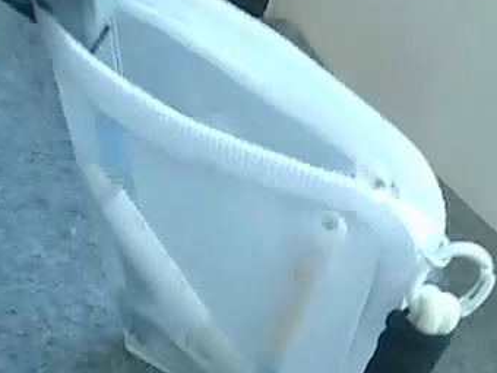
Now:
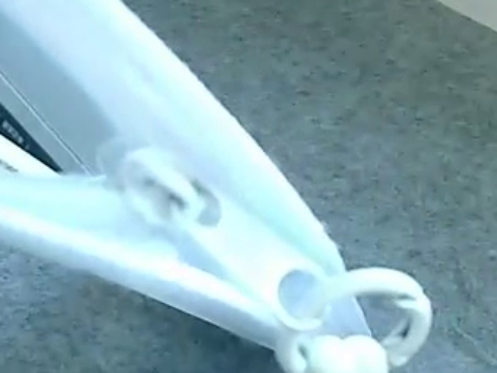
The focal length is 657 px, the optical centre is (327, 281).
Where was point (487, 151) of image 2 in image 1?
[474, 333]
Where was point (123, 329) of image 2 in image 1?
out of view
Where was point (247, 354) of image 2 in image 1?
out of view
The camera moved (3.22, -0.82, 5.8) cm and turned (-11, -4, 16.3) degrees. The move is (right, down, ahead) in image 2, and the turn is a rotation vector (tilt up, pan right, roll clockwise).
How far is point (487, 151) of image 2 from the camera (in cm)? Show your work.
Same point in image 1: (474, 333)
Lens distortion: small
Corrected for the turn = (474, 333) rotated by (11, 4, -16.3) degrees = (515, 156)
Parallax in x = 515 - 487 = 28 px
Pixels from centre = 515 - 327 = 188 px
Depth = (focal length * move right - pixels from centre * move ahead) / parallax = (657 * 3.22 - 188 * 5.8) / 28 = (2115.54 - 1090.4) / 28 = 1025.14 / 28 = 36.6 cm
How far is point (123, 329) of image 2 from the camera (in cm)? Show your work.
Same point in image 1: out of view, so can't triangulate
Depth ~ 27.3 cm
